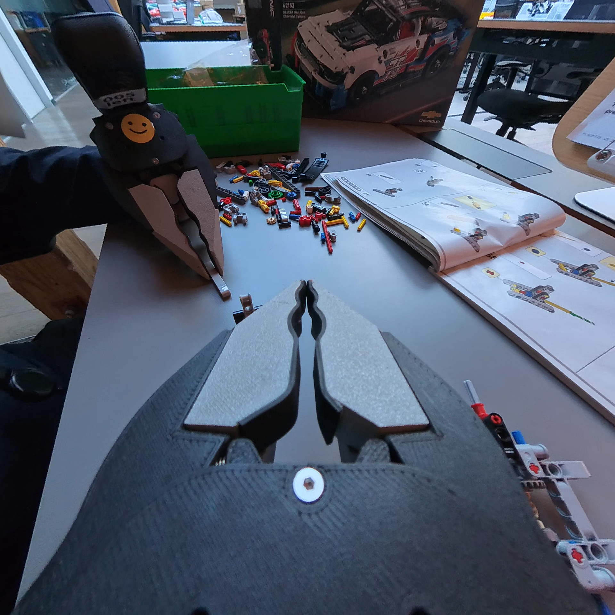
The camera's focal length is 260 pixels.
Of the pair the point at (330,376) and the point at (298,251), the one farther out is the point at (298,251).
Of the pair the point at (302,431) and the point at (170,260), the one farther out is the point at (170,260).
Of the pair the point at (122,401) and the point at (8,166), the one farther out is the point at (8,166).
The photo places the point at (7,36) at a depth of 299.2 centimeters.
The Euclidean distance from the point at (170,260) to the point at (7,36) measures 528.1 centimeters.
